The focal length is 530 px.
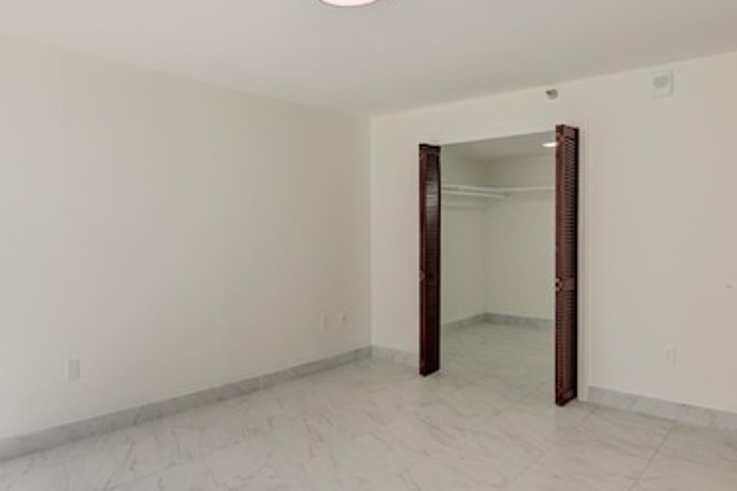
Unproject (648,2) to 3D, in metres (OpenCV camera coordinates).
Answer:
(1.34, -1.20, 2.94)

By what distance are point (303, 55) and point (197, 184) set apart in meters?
1.22

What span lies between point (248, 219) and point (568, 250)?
2431 millimetres

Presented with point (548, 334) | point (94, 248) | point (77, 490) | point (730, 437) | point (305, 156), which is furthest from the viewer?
point (548, 334)

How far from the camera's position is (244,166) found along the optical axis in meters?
4.20

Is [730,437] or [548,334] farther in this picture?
[548,334]

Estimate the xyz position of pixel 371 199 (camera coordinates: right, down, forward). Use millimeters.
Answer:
(-21, -464, 5538)

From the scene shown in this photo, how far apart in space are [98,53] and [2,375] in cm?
206

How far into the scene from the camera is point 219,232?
3999mm

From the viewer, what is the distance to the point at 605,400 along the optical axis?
433 cm

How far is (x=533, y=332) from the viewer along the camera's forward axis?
23.5 feet

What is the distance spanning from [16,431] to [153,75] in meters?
2.47

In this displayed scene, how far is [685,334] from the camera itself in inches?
160

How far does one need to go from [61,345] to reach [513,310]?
599 cm

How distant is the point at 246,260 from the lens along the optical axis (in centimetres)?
422

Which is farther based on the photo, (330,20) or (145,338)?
(145,338)

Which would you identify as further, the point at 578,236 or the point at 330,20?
the point at 578,236

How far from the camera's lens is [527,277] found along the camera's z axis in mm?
7509

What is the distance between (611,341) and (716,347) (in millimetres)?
611

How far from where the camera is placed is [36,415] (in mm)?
2898

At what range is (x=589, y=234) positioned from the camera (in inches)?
172

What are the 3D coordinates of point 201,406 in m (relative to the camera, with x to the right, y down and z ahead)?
(-1.28, 1.22, 3.84)

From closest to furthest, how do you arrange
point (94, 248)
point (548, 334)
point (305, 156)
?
point (94, 248) < point (305, 156) < point (548, 334)
